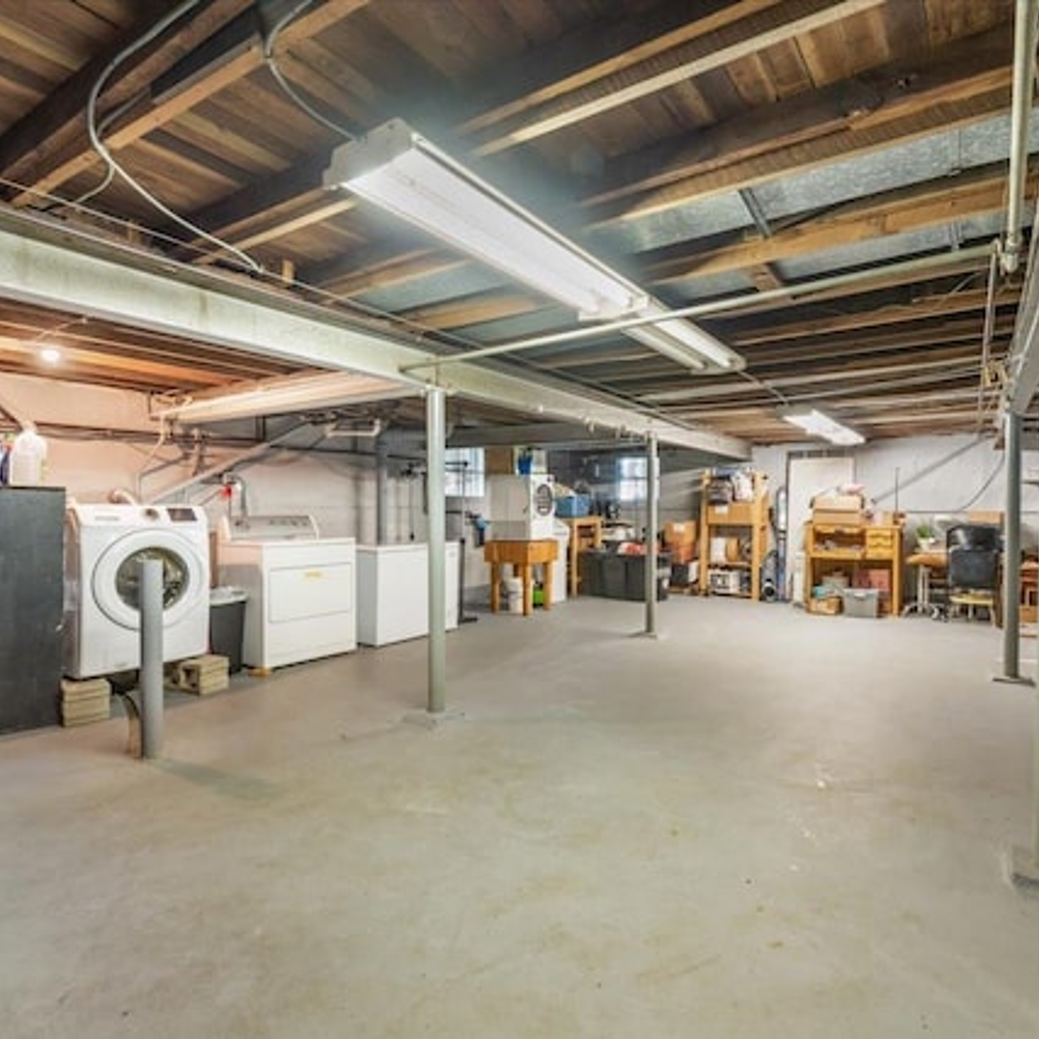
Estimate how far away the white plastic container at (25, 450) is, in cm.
387.3
